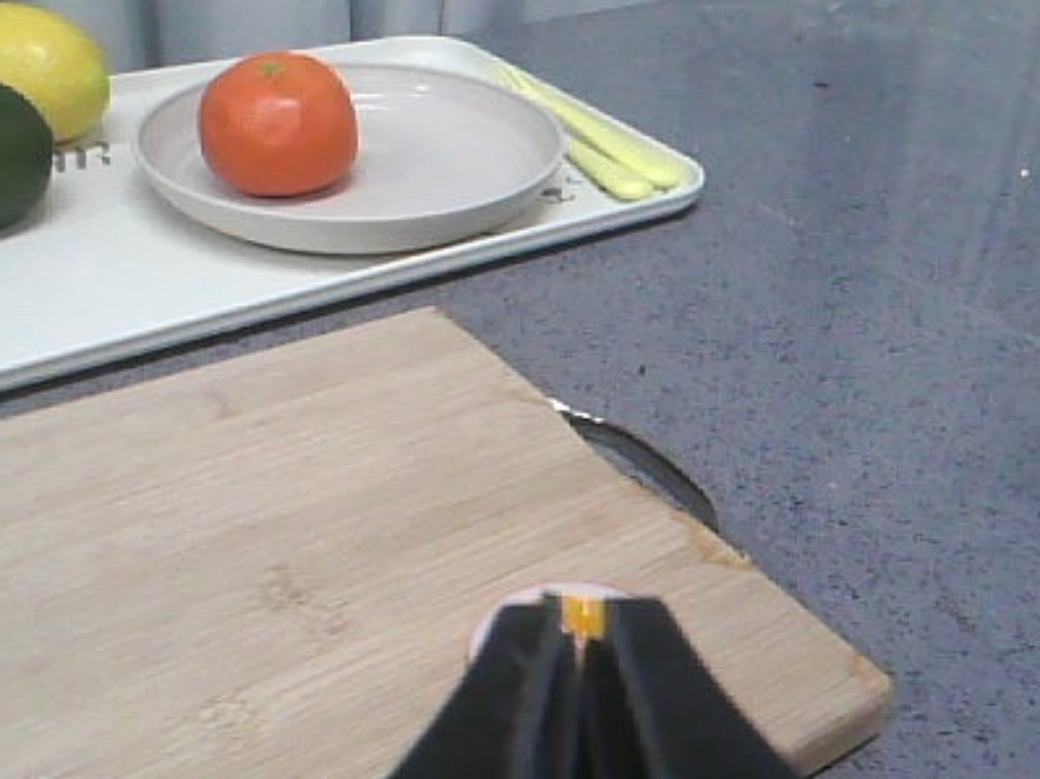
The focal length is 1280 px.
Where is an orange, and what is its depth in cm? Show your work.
Position in the image: (278, 118)
Edges: (199, 125), (356, 125)
Size in pixels = 356 − 199 = 157 px
Actual size ≈ 6.8 cm
Distance = focal length × actual size / size in pixels = 1280 × 6.8 / 157 = 55.4 cm
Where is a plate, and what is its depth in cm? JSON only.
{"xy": [458, 150], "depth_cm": 66.5}
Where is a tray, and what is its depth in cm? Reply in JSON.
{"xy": [111, 275], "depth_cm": 52.8}
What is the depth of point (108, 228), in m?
0.562
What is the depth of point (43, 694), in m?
0.318
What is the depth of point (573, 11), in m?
0.920
